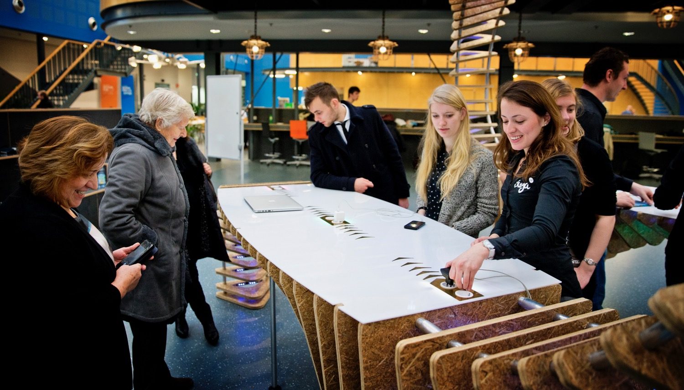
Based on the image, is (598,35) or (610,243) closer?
(610,243)

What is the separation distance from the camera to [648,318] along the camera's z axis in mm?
753

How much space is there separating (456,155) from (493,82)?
11.4 meters

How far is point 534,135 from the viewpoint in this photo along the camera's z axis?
168 cm

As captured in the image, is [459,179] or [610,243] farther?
[610,243]

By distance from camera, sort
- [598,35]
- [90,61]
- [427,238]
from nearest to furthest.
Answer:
[427,238] < [598,35] < [90,61]

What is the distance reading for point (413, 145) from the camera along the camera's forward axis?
41.8 ft

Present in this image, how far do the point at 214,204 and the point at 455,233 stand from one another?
164cm

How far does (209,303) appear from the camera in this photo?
3.72m

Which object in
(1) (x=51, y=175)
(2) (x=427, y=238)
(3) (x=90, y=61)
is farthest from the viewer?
(3) (x=90, y=61)

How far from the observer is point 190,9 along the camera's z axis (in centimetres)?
922

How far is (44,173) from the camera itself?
4.69 feet

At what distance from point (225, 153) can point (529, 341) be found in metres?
8.04

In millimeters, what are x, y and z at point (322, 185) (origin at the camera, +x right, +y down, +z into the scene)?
(-148, -72, 3533)

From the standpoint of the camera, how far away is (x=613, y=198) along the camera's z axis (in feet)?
6.77

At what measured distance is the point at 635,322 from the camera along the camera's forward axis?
2.39 ft

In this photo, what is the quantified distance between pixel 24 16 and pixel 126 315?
1358 cm

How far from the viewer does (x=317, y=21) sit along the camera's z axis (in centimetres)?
944

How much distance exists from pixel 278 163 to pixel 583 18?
26.0ft

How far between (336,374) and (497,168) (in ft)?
4.17

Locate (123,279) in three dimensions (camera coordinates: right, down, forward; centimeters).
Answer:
(-78, 30, 164)

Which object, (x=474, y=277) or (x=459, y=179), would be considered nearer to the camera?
(x=474, y=277)

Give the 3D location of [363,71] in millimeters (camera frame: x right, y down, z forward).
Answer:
(731, -4251, 15906)
